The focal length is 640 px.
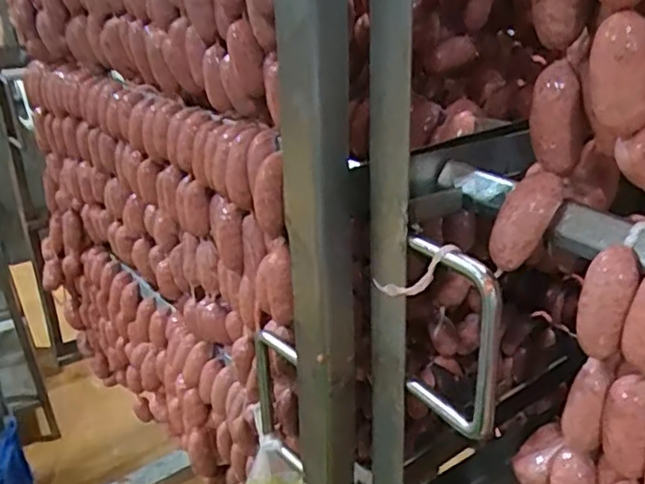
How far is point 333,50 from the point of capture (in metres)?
0.391

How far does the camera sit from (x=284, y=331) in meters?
0.625

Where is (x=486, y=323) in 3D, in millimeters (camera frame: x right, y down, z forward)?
(99, 49, 381)

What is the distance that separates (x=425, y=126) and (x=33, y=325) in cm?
211.4

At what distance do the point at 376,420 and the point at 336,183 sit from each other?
0.623 ft

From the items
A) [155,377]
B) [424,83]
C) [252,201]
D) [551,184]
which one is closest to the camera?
[551,184]

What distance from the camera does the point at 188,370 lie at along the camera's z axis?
2.846 feet

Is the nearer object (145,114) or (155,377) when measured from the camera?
(145,114)

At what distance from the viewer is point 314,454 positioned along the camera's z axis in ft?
1.863

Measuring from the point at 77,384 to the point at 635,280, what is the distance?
2.326 m

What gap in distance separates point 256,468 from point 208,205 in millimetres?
273

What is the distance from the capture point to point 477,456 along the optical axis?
655 millimetres

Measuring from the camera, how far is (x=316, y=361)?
1.695 ft

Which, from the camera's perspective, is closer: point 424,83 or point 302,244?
point 302,244

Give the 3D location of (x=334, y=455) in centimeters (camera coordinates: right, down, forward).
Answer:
(1.0, 18.3, 54.6)

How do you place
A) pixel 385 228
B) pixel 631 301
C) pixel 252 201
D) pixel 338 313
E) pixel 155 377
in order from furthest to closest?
1. pixel 155 377
2. pixel 252 201
3. pixel 338 313
4. pixel 385 228
5. pixel 631 301

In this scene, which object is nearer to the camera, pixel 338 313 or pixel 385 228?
pixel 385 228

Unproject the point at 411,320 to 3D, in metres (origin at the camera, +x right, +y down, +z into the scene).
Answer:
(0.105, 0.093, 0.749)

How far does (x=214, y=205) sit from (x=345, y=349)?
243mm

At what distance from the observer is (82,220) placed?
3.563ft

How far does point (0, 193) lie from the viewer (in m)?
1.830

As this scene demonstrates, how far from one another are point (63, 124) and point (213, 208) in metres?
0.473

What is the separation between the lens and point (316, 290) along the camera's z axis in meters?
0.491
